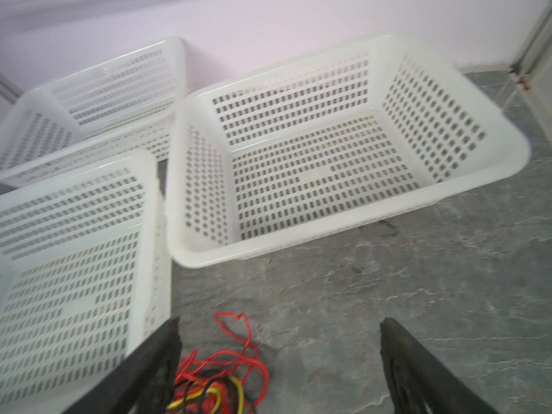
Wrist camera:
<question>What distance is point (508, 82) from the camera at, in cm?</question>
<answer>38.4 cm.</answer>
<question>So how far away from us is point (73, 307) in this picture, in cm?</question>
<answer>33.0 cm.</answer>
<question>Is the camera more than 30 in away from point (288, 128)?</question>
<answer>No.</answer>
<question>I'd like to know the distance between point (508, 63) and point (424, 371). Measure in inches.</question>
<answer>23.8 in.</answer>
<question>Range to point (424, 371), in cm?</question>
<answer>6.8 cm.</answer>
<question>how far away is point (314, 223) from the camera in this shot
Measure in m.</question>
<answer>0.208 m.</answer>
